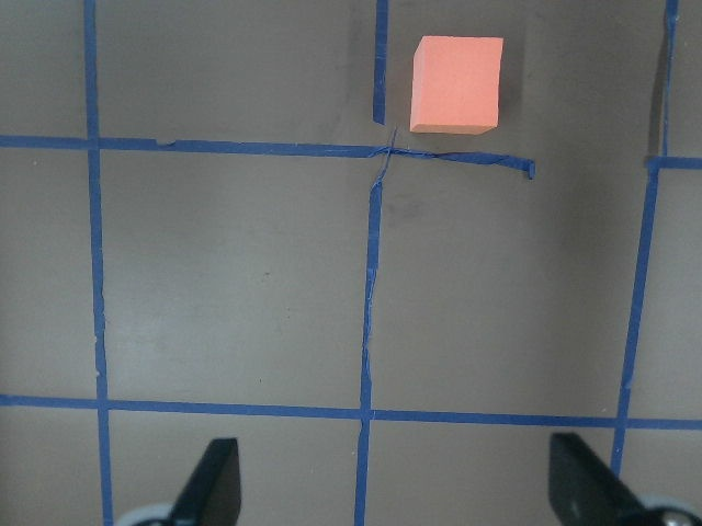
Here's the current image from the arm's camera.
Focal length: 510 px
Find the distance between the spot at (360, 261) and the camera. 450 mm
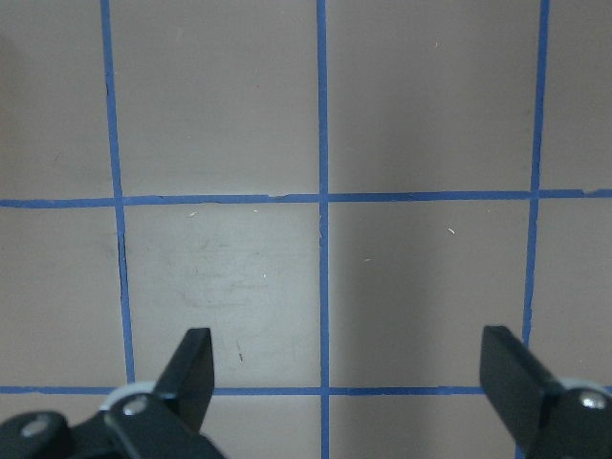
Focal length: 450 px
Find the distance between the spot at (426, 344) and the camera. 538 mm
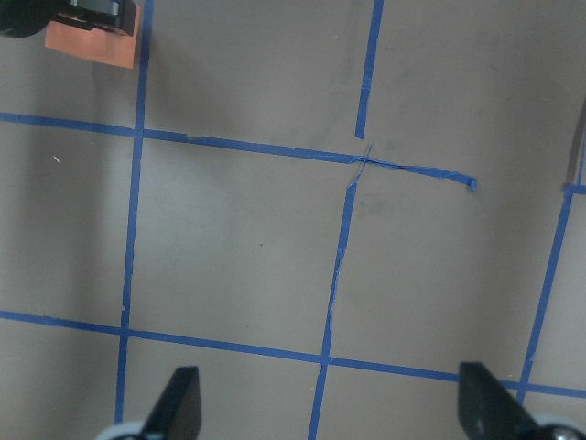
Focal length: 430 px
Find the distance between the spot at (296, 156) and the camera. 471 mm
